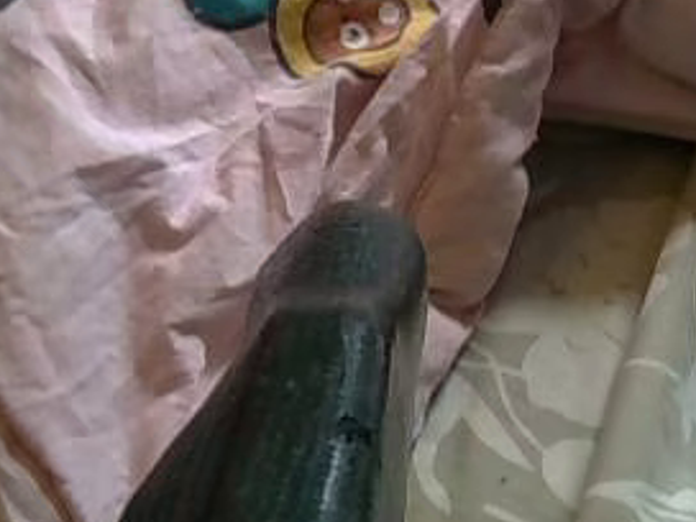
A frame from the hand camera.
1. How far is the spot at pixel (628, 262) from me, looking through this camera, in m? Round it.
0.43 metres
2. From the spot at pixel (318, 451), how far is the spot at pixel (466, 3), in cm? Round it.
36 centimetres
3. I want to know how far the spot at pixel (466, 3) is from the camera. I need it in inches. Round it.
16 inches
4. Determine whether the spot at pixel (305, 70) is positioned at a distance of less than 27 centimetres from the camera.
no
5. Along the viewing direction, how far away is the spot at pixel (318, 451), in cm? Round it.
6 centimetres
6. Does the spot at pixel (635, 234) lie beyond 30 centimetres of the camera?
yes
